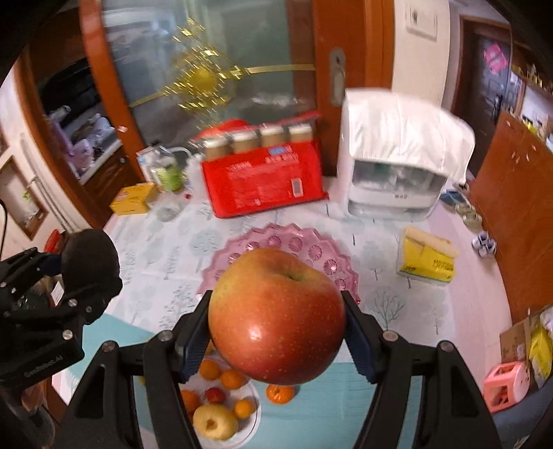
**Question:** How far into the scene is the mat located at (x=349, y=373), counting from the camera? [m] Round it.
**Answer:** approx. 0.30 metres

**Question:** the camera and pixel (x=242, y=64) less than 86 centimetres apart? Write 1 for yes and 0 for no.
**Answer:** 1

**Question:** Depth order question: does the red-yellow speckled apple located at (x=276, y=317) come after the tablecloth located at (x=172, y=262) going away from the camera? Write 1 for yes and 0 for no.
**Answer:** 0

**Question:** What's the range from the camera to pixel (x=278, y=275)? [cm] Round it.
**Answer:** approx. 9 centimetres

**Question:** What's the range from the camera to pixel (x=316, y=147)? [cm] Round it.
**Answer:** approx. 47 centimetres

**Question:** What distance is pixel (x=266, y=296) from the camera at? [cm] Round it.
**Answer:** approx. 8 centimetres

